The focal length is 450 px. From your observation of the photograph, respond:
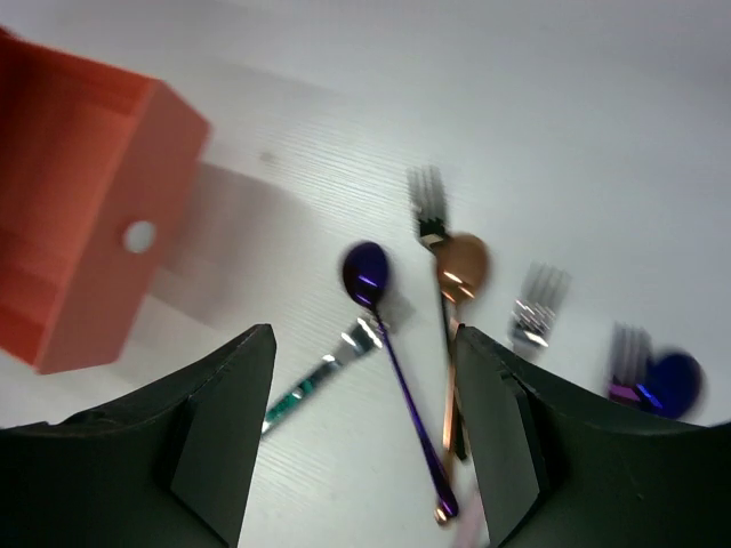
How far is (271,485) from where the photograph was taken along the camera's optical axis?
0.343m

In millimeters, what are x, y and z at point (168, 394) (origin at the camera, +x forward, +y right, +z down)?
(87, -38, 24)

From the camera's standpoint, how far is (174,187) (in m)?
0.309

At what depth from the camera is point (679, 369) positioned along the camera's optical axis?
28.1cm

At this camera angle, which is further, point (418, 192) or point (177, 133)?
point (418, 192)

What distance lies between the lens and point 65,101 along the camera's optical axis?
0.339m

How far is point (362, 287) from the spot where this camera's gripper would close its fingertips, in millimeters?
189

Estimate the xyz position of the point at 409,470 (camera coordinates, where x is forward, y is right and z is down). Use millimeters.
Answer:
(321, 34, 143)

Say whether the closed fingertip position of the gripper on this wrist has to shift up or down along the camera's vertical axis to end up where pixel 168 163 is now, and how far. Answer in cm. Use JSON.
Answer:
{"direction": "up", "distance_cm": 9.2}

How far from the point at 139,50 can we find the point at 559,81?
38.5cm

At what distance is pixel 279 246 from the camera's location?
1.214ft

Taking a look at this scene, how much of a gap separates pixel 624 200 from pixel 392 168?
0.552 ft

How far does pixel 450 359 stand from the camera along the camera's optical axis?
324 millimetres

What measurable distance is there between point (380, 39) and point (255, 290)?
234 mm

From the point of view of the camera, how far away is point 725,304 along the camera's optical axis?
28.8 centimetres

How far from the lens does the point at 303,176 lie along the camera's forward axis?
37.3 cm

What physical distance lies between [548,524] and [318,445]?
0.946ft

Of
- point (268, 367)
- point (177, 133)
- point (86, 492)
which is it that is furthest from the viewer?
point (177, 133)

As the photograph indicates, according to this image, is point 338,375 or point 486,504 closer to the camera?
point 486,504

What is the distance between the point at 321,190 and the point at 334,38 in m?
0.136

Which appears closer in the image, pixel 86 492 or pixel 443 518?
pixel 86 492

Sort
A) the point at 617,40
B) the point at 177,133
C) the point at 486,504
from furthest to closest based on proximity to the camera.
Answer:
the point at 617,40, the point at 177,133, the point at 486,504

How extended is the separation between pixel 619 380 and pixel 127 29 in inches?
20.87

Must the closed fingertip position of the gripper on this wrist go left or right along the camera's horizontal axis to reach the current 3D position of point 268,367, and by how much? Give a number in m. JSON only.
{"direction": "left", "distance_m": 0.029}

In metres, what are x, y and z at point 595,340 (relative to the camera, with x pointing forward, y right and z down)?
(0.304, 0.159, 0.047)

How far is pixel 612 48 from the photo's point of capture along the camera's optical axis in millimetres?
328

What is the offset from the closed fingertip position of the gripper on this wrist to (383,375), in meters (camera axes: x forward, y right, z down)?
(0.186, 0.016, 0.056)
